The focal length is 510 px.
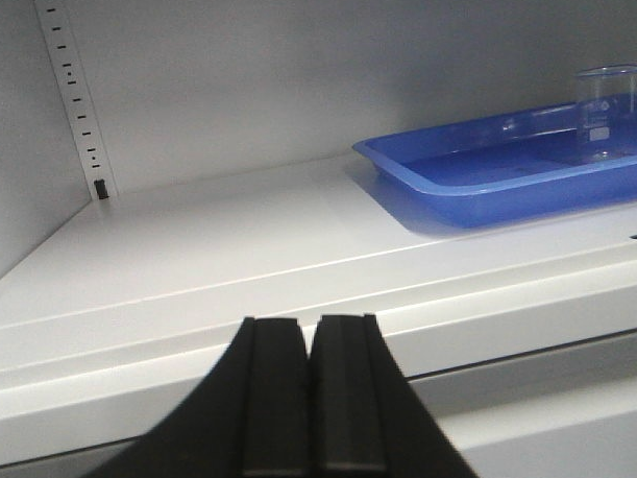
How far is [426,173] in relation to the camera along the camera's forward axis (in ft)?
1.589

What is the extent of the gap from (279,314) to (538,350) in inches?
5.06

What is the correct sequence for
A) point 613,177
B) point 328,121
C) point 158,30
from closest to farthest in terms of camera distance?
1. point 613,177
2. point 158,30
3. point 328,121

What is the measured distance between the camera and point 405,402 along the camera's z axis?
0.083 metres

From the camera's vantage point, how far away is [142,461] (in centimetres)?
6.7

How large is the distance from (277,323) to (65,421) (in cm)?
17.0

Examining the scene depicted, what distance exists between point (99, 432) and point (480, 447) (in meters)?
0.181

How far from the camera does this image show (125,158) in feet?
2.044

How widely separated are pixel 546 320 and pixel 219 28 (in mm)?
500

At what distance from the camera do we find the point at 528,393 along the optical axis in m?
0.267

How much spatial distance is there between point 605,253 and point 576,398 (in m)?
0.076

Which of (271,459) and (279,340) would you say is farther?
(279,340)

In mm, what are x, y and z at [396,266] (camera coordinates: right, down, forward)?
(45, 16, 297)

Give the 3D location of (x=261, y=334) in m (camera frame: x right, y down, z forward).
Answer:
(-0.012, 0.019, 0.104)

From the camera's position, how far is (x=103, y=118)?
605 mm

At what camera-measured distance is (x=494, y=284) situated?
0.263m

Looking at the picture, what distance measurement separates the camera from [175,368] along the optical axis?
0.782 feet

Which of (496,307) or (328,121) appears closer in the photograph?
(496,307)

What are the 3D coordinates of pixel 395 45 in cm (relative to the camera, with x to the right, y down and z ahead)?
(9.6, -24.0, 63.4)

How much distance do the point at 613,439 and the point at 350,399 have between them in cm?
25.1

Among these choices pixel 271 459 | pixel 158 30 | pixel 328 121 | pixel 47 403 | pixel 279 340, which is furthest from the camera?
pixel 328 121

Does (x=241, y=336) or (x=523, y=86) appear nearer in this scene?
(x=241, y=336)

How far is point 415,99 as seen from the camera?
659 millimetres
